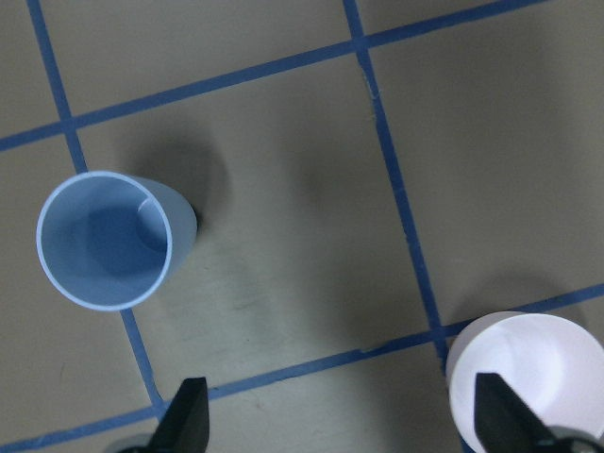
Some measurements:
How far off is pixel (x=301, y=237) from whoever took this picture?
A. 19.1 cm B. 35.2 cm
B. 35.2 cm
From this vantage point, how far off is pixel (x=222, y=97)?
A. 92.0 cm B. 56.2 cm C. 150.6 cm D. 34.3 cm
D. 34.3 cm
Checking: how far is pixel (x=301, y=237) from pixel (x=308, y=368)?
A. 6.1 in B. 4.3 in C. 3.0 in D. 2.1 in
B. 4.3 in
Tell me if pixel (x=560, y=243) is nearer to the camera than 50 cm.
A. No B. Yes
B. Yes
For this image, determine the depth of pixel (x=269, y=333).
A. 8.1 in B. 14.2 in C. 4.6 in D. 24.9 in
B. 14.2 in
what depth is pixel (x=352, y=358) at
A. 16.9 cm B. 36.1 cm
B. 36.1 cm
